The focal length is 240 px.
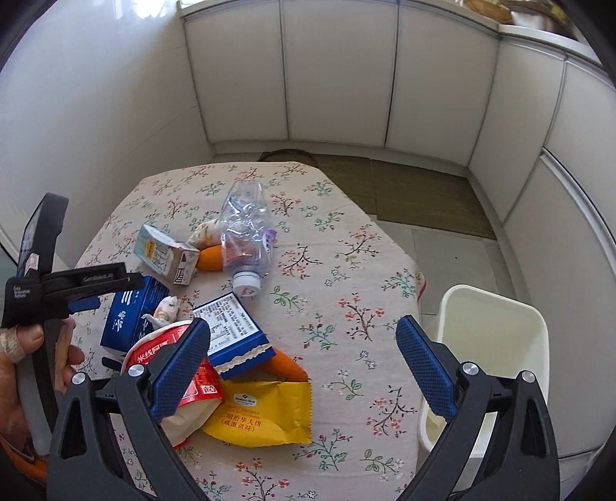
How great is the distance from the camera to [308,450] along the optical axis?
0.171 metres

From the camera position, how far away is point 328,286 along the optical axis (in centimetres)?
28.8

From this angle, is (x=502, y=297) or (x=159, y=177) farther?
(x=159, y=177)

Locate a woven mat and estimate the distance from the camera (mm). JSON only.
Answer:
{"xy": [408, 193], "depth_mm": 816}

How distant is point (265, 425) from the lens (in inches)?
6.85

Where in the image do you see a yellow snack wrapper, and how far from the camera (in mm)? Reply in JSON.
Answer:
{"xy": [262, 414], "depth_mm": 183}

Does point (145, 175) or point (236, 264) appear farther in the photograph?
point (145, 175)

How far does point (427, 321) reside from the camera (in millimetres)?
516

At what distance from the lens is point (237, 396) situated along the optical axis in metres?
0.196

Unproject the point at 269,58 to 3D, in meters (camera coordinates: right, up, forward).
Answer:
(-0.123, 0.726, 0.647)

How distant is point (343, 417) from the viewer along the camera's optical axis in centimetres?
19.2

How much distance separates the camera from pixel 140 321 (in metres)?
0.221

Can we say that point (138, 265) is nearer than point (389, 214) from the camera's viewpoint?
Yes

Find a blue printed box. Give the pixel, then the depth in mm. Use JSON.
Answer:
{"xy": [231, 330], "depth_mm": 216}

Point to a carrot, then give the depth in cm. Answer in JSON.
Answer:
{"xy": [289, 364], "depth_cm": 21.3}

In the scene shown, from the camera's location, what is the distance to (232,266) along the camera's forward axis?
0.861 feet

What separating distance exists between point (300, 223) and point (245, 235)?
100 millimetres

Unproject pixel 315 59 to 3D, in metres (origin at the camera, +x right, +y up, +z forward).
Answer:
(0.046, 0.696, 0.635)

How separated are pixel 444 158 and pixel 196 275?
1.027 m

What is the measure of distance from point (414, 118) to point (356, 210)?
0.683 meters

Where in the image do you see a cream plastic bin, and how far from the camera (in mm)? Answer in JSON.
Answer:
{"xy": [497, 339], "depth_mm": 256}
